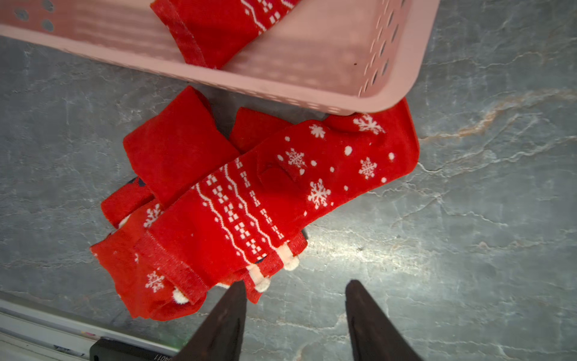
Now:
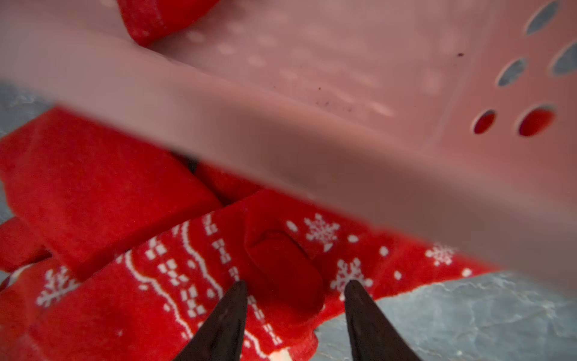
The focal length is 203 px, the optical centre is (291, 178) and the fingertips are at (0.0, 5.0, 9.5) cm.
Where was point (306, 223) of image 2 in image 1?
[286, 154]
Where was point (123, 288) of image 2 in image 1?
[194, 204]
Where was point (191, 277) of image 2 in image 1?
[230, 196]
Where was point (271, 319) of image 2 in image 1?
[276, 222]
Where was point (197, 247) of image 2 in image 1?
[232, 176]
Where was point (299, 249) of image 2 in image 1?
[286, 174]
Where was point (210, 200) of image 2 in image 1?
[235, 153]
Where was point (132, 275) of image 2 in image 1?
[199, 195]
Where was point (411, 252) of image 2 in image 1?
[350, 171]
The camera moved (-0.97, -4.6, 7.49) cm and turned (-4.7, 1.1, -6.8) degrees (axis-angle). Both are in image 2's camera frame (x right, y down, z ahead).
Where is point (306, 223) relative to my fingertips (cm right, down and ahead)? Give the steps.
In image 1: (286, 154)
Lens distortion: small
With the camera's turn undone = (286, 154) rotated by (4.7, -1.1, 6.8) degrees = (286, 136)
Shift in y = 136 - 223 = -87 px
Pixels from centre = 136 - 178 = -42 px
Depth = (focal length * move down - pixels from centre * move ahead) / shift = (203 * (-4.6) - (-42) * 7.49) / (-87) = (-933.8 - (-314.58)) / (-87) = -619.22 / (-87) = 7.1 cm
Right of the camera = (x - centre x) * depth / focal length = (306 - 291) * 7.1 / 203 = 0.5 cm
Down from the camera = (y - centre y) * depth / focal length = (223 - 178) * 7.1 / 203 = 1.6 cm
Offset = (right, down, depth) - fingertips = (0.5, 1.6, 7.1) - (0.0, 5.0, 9.5) = (0.5, -3.4, -2.4) cm
Between the fingers? no
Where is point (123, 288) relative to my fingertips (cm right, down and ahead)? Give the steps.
In image 1: (194, 204)
Lens distortion: small
With the camera's turn undone = (194, 204) rotated by (4.7, -1.1, 6.8) degrees = (188, 175)
Shift in y = 175 - 288 = -113 px
Pixels from centre = 175 - 178 = -3 px
Depth = (focal length * move down - pixels from centre * move ahead) / shift = (203 * (-4.6) - (-3) * 7.49) / (-113) = (-933.8 - (-22.47)) / (-113) = -911.33 / (-113) = 8.1 cm
Right of the camera ~ -6.7 cm
Down from the camera ~ 4.1 cm
Offset = (right, down, depth) - fingertips = (-6.7, 4.1, 8.1) - (0.0, 5.0, 9.5) = (-6.7, -0.9, -1.4) cm
Between the fingers? no
